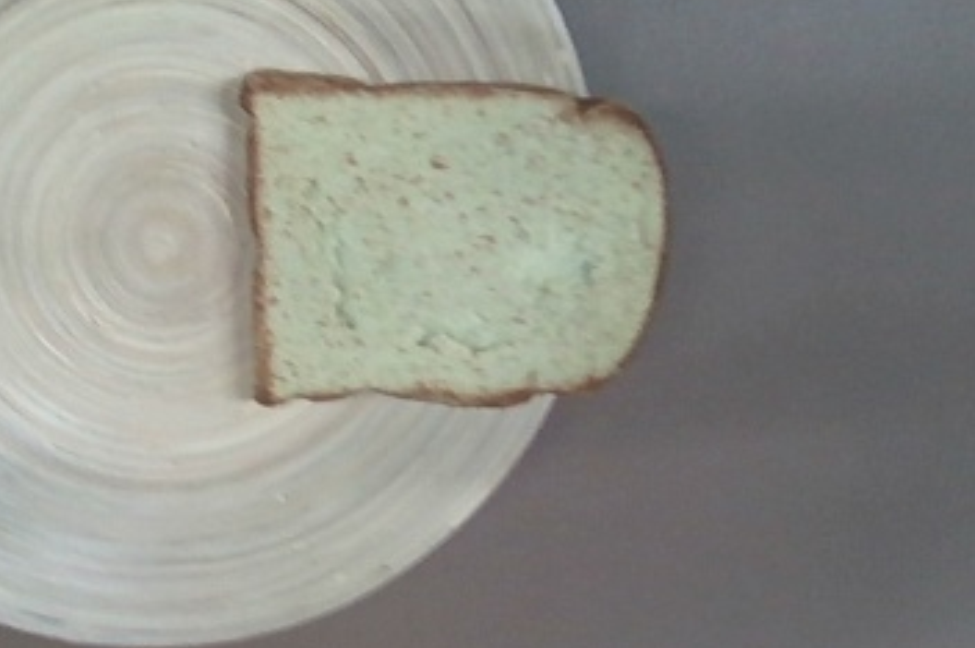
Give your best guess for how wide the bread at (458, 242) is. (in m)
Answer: I'd estimate 0.141 m.
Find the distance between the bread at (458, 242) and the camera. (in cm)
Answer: About 37.1 cm.
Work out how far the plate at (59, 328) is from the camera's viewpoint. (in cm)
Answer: 39.4 cm or so.
